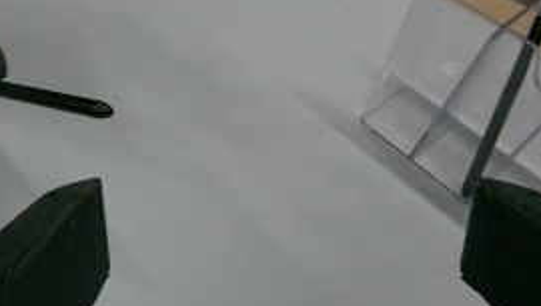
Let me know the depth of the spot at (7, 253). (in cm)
6.3 cm
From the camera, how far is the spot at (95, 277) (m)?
0.087 m
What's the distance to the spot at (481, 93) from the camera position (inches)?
8.6 in
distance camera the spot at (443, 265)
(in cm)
23.3 cm
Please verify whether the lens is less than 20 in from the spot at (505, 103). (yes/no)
yes
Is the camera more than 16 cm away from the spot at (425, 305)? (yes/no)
yes
